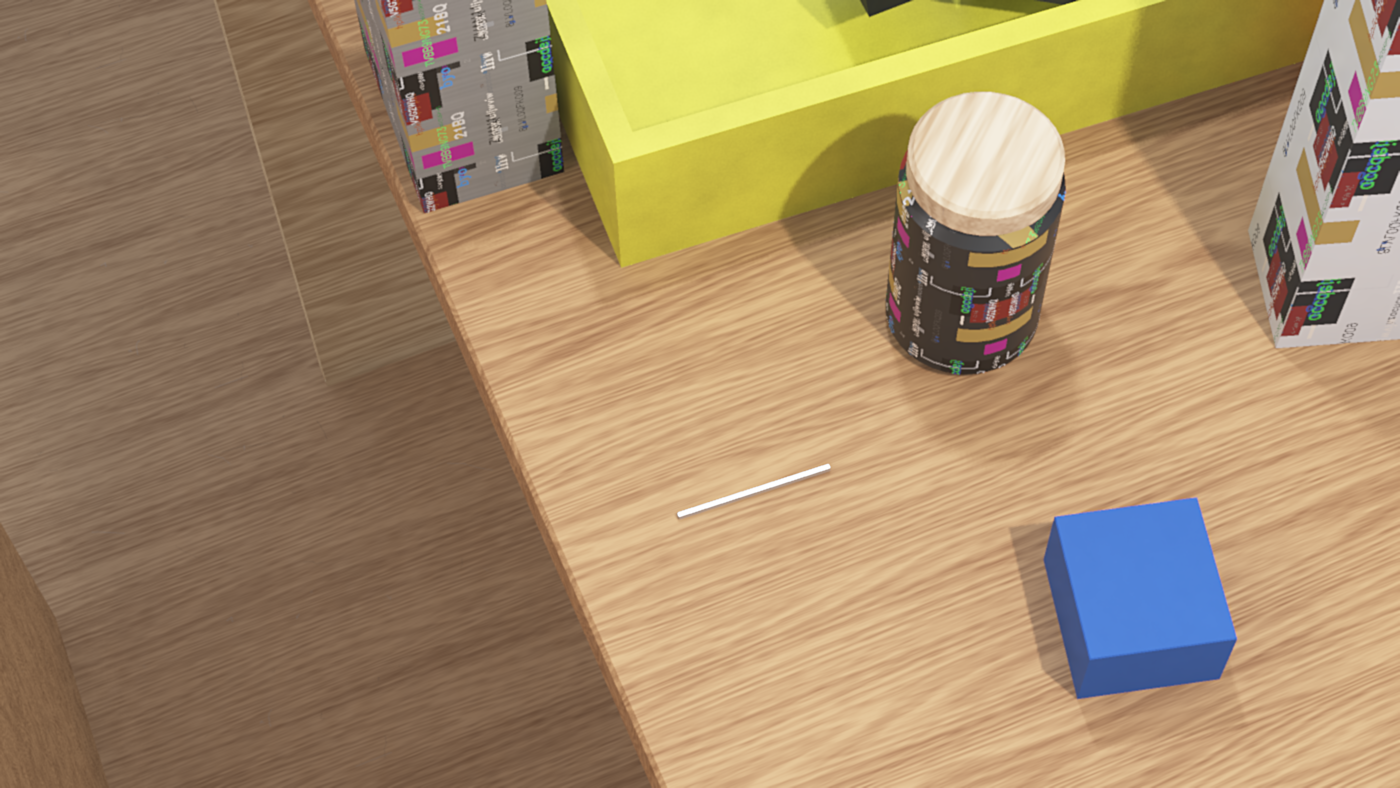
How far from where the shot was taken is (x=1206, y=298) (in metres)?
0.996

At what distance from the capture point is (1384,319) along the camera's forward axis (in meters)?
0.969

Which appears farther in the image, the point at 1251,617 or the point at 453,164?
the point at 453,164

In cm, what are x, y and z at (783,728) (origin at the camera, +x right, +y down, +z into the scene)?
(3.2, 12.6, 90.1)

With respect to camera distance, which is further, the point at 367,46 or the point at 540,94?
the point at 367,46

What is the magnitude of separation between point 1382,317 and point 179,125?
1486 mm

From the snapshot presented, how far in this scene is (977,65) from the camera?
3.191 feet

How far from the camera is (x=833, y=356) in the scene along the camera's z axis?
98.4 cm

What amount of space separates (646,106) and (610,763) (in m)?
0.955

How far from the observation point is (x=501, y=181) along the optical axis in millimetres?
1021

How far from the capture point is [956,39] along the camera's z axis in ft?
3.187

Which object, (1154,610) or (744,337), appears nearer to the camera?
(1154,610)

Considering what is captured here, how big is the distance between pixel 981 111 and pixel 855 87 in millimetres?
74

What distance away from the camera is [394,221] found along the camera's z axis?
1.921m

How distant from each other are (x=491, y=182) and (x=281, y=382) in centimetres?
110.2

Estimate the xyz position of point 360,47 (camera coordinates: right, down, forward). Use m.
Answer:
(-0.152, -0.155, 1.068)

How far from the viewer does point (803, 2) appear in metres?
1.074
